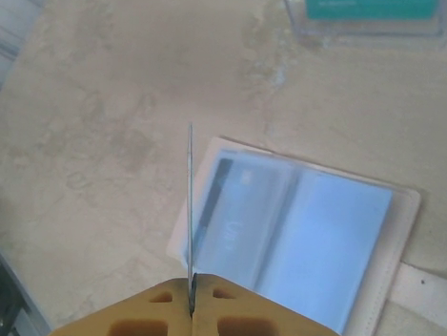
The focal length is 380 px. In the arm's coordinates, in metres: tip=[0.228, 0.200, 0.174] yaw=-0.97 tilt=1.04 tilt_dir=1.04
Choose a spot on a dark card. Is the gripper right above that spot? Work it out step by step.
Dark card: at (231, 209)
Going straight down, the gripper lands at: (362, 313)
Error right in the image ≈ -0.080 m
Error up in the image ≈ 0.074 m
Image right, in the arm's axes = (cos(yaw), sin(yaw)) = (cos(-0.97), sin(-0.97)) = (0.565, -0.825)
Image up, in the arm's axes = (-sin(yaw), cos(yaw)) = (0.825, 0.565)
Move = error right · image right + error up · image up = -0.080 · (0.565, -0.825) + 0.074 · (0.825, 0.565) = (0.016, 0.108) m
Goal = tip + move = (0.228, 0.200) + (0.016, 0.108) = (0.244, 0.308) m
Distance to move = √(0.016² + 0.108²) = 0.109 m
Lined up (within 0.02 m)? 0.109 ≥ 0.02, so no
